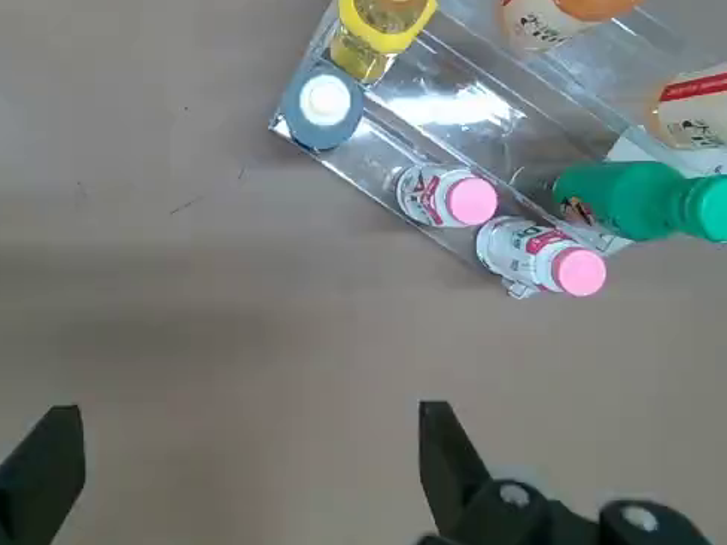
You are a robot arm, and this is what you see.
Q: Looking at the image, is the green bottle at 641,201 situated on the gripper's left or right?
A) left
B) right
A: B) right
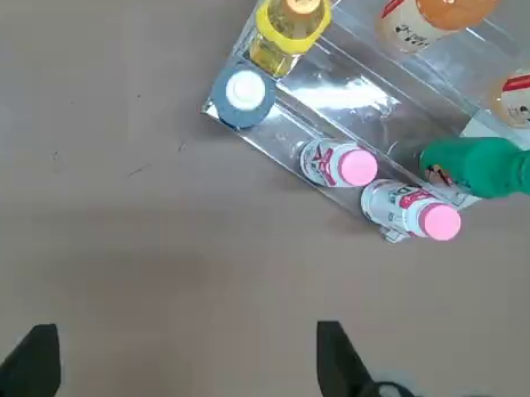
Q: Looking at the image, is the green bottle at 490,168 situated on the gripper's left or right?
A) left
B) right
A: B) right
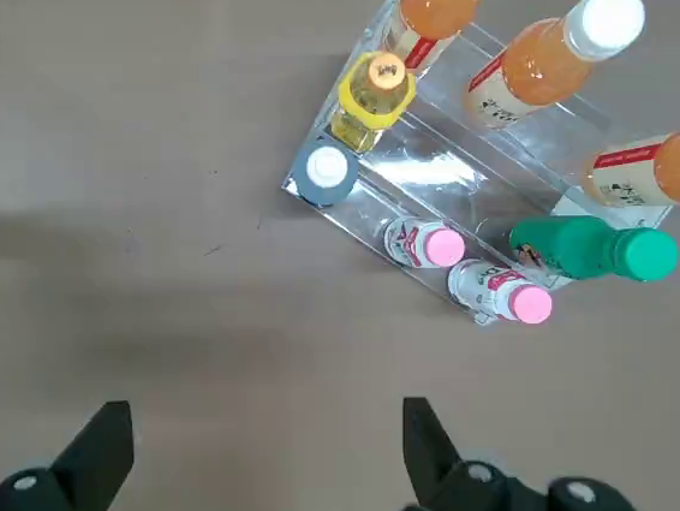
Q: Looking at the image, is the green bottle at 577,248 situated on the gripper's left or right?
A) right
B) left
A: A) right
